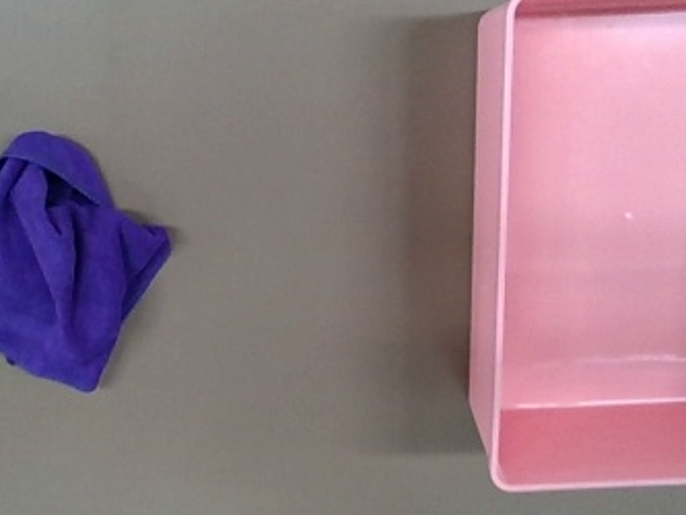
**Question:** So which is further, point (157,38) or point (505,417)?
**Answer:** point (505,417)

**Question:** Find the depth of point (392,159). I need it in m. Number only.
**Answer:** 0.584

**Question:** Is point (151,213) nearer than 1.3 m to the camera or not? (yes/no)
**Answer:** yes

